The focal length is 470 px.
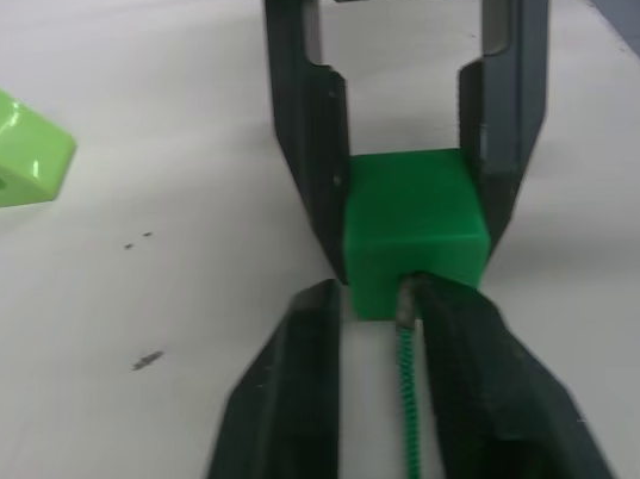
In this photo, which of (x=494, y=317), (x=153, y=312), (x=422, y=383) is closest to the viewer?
(x=494, y=317)

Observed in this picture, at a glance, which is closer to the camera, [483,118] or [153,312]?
[483,118]

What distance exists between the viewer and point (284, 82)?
102 mm

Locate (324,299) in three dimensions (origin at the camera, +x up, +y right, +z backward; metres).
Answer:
(-0.011, 0.001, -0.084)

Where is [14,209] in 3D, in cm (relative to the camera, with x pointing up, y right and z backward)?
(1.0, -10.2, -16.0)

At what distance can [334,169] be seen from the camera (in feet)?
0.338

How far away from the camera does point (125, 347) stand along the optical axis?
11.9 cm

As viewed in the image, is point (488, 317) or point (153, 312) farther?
point (153, 312)

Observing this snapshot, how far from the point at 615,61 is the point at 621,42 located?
16 mm

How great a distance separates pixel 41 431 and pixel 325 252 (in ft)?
0.254

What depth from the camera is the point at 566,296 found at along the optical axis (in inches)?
4.23

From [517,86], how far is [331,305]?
57 mm

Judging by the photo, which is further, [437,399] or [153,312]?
[153,312]

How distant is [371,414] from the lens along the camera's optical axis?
9.7cm

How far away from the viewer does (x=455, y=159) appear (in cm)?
10.4

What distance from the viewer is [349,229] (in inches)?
3.80

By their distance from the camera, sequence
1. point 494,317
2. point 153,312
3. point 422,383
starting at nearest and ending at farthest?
1. point 494,317
2. point 422,383
3. point 153,312

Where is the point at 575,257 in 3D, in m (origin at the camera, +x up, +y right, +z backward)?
(-0.005, 0.063, -0.114)

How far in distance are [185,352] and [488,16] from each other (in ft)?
0.344

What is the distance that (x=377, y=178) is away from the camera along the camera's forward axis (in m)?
0.104

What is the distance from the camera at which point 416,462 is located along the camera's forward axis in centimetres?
8.9

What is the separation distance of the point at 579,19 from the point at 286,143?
0.153 meters

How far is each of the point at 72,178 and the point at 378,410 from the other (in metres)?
0.133
